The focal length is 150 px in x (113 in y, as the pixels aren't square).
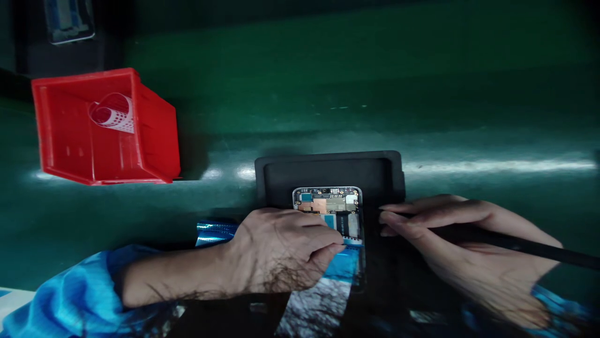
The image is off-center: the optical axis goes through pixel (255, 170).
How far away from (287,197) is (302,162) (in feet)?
0.191

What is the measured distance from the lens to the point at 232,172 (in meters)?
0.199

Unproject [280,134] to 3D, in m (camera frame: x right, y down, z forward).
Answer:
(0.032, -0.061, 0.190)

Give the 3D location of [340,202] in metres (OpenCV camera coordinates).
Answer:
(0.097, 0.049, 0.169)

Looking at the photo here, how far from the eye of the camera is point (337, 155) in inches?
6.58

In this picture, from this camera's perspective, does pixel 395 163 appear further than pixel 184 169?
No

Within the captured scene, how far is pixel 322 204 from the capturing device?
0.171m

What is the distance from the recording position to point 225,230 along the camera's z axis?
17.8cm

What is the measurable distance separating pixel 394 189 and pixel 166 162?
0.255 meters

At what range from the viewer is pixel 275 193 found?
0.596 ft

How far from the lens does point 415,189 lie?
0.174m

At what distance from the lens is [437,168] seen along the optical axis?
0.568ft

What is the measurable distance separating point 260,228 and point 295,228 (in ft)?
0.098

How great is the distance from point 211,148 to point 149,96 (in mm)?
94

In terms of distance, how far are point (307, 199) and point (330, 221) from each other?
0.044 meters

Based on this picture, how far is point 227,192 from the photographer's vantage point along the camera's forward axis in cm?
19.9

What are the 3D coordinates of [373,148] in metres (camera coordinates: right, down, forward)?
(0.143, -0.035, 0.179)

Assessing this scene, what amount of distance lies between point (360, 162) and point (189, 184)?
219 millimetres

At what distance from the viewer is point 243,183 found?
0.197 meters
